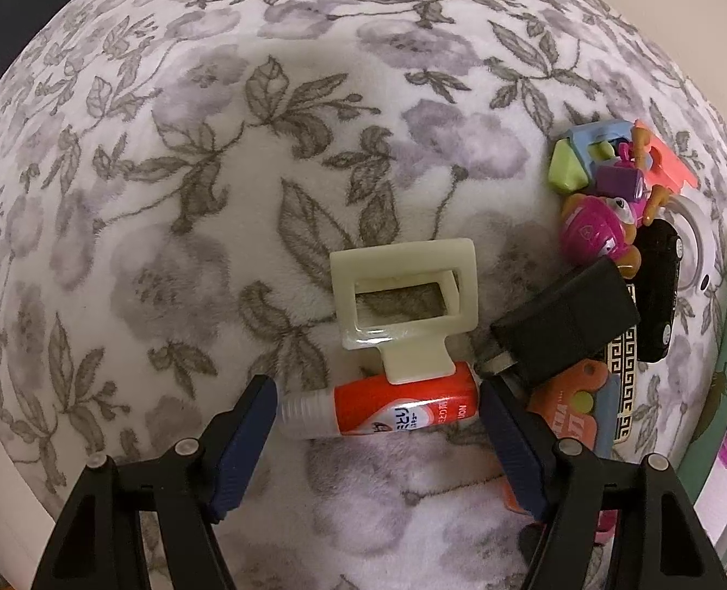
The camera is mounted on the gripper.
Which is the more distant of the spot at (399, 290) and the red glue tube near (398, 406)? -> spot at (399, 290)
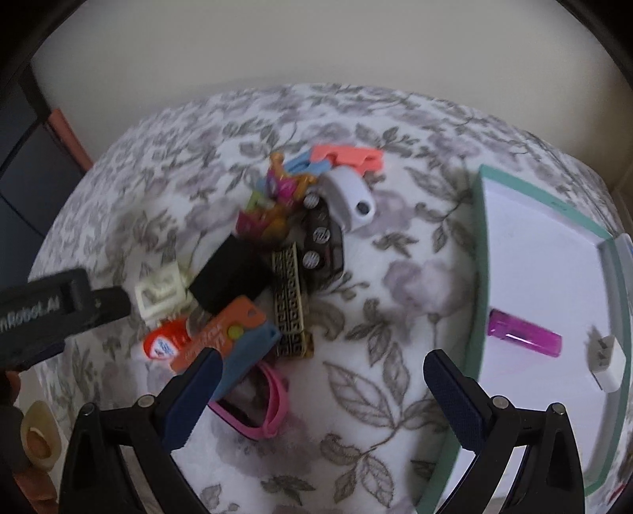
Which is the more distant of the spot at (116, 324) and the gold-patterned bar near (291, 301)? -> spot at (116, 324)
